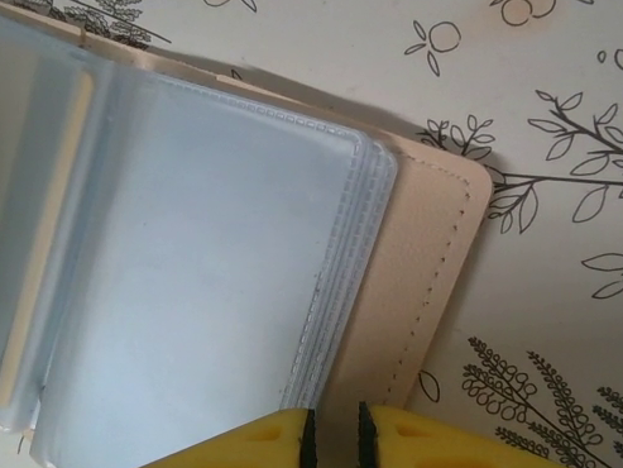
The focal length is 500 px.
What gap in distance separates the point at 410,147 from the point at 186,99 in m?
0.047

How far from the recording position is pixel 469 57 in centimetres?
8.8

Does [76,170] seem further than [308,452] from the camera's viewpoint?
Yes

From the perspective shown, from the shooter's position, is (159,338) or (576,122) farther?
(159,338)

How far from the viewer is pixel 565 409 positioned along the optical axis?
0.082m

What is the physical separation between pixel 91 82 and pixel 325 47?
0.174ft

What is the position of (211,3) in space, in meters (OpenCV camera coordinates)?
(-0.022, -0.051, 0.110)

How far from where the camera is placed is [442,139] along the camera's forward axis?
0.090 m

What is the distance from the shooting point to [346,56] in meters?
0.097

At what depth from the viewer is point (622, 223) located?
0.257ft

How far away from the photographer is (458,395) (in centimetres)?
8.9

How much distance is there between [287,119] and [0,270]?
8.4 centimetres

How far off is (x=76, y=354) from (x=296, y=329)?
5.7cm

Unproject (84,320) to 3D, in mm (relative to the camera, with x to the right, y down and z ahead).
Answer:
(-52, 20, 114)

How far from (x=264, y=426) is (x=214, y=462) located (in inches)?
0.48

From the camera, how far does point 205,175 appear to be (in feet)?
0.327

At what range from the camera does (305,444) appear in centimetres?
7.8

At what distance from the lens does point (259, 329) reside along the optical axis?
0.313ft

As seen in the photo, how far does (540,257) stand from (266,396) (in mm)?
57

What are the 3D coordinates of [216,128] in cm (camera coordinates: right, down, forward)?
(-1.9, -2.1, 9.9)
